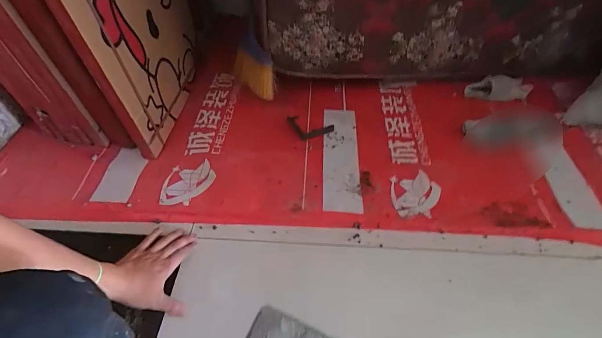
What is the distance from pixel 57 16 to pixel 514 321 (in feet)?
2.94

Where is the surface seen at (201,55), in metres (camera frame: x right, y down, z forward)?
(-0.293, -0.335, 0.981)

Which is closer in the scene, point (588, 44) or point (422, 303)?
point (422, 303)

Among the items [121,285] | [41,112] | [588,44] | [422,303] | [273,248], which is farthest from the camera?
[588,44]

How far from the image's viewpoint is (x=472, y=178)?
0.71 meters

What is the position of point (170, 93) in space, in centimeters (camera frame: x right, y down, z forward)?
(-34.1, -19.7, 87.1)

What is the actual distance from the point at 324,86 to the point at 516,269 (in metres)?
0.60

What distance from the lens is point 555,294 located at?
568 mm

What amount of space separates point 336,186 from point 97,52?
52.2 cm

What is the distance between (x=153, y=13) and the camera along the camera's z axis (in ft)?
2.44

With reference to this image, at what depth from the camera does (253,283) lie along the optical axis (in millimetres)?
600

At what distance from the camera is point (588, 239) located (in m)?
0.63

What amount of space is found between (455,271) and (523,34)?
63.5 cm

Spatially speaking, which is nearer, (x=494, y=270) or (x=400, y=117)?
(x=494, y=270)

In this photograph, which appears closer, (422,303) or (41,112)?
(422,303)

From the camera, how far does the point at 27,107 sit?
745 millimetres

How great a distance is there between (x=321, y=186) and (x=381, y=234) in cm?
16.2

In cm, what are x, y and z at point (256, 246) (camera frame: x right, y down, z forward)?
(-8.5, 15.1, 64.3)

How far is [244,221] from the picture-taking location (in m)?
0.68

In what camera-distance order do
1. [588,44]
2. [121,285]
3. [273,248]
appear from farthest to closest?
1. [588,44]
2. [273,248]
3. [121,285]

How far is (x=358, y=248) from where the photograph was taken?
636mm

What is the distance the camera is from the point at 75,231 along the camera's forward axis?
0.66 meters

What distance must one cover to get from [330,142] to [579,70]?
0.69 metres
